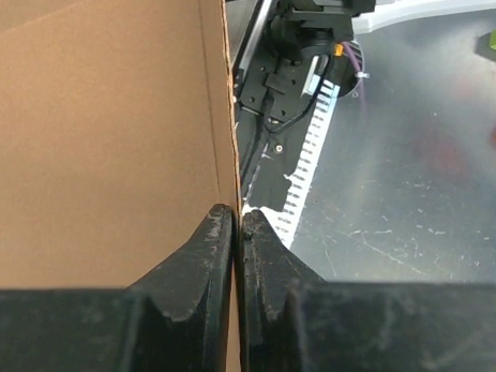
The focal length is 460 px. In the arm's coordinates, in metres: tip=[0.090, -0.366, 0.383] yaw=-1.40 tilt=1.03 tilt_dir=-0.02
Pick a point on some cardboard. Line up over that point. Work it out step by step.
Cardboard: pixel (55, 147)
Going straight down, the gripper lands at: (138, 220)
Gap right in the picture ≈ -0.062 m
Gap up in the picture ≈ 0.031 m
Picture right, in the arm's axes = (cos(yaw), sin(yaw)) = (cos(-1.40), sin(-1.40)) = (0.170, -0.985)
Picture up, in the arm's axes = (-sin(yaw), cos(yaw)) = (0.985, 0.170)
Move = gap right * picture right + gap up * picture up = -0.062 * (0.170, -0.985) + 0.031 * (0.985, 0.170) = (0.020, 0.066) m
Target = tip + move = (0.090, -0.366) + (0.020, 0.066) = (0.110, -0.300) m
Length of the move = sqrt(0.020^2 + 0.066^2) = 0.069 m
Lined up already (within 0.02 m)? 0.069 >= 0.02, so no
